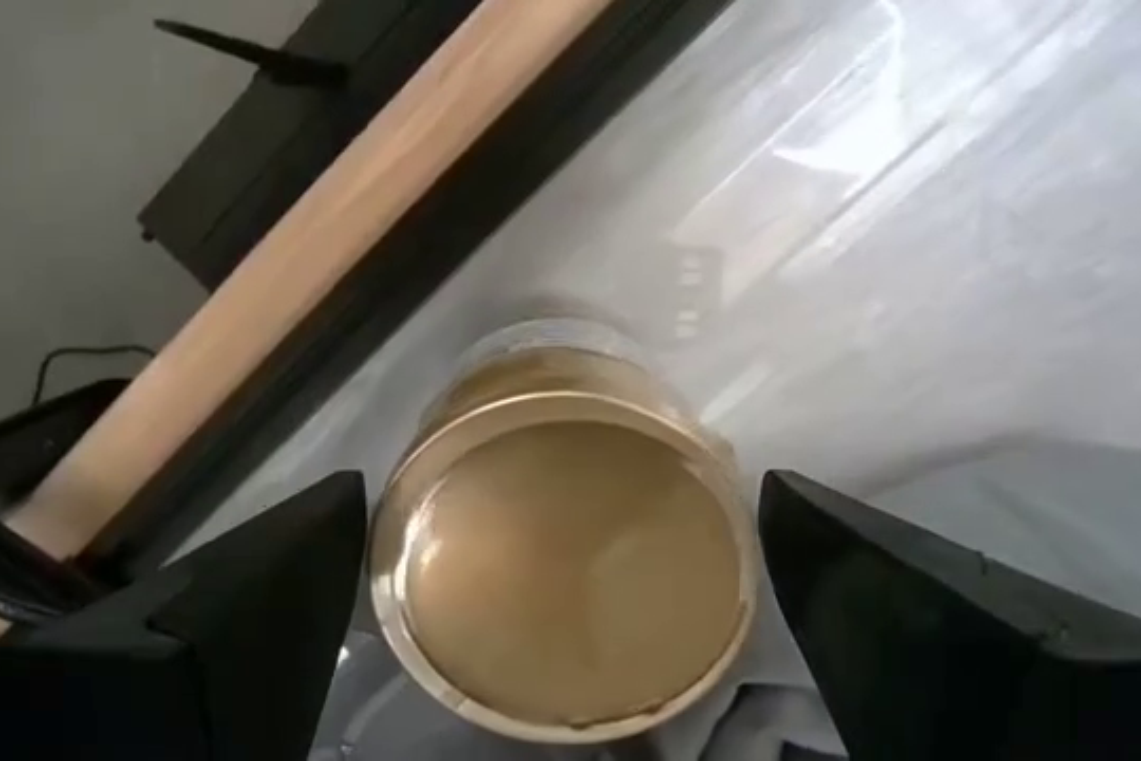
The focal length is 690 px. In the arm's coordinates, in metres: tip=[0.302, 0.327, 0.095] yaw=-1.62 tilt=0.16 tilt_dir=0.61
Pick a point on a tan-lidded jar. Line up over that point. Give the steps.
Tan-lidded jar: pixel (567, 537)
Spot straight below the gripper: (570, 506)
Offset right in the image ≈ -0.001 m
Offset up in the image ≈ -0.001 m
Image right, in the arm's axes = (cos(yaw), sin(yaw)) = (cos(-1.62), sin(-1.62)) = (-0.049, -0.999)
Image up, in the arm's axes = (-sin(yaw), cos(yaw)) = (0.999, -0.049)
Move = offset right × image right + offset up × image up = -0.001 × (-0.049, -0.999) + (-0.001) × (0.999, -0.049) = (-0.001, 0.001) m
Goal = tip + move = (0.302, 0.327) + (-0.001, 0.001) = (0.301, 0.328) m
Distance to move = √((-0.001)² + 0.001²) = 0.001 m
Lined up to begin with (within 0.02 m)? 0.001 < 0.02, so yes
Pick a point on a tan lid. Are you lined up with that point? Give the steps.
Tan lid: pixel (575, 611)
Spot straight below the gripper: (570, 506)
Offset right in the image ≈ 0.001 m
Offset up in the image ≈ -0.012 m
Image right, in the arm's axes = (cos(yaw), sin(yaw)) = (cos(-1.62), sin(-1.62)) = (-0.049, -0.999)
Image up, in the arm's axes = (-sin(yaw), cos(yaw)) = (0.999, -0.049)
Move = offset right × image right + offset up × image up = 0.001 × (-0.049, -0.999) + (-0.012) × (0.999, -0.049) = (-0.012, 0.000) m
Goal = tip + move = (0.302, 0.327) + (-0.012, 0.000) = (0.290, 0.327) m
Distance to move = √((-0.012)² + 0.000²) = 0.012 m
Lined up (within 0.02 m)? 0.012 < 0.02, so yes
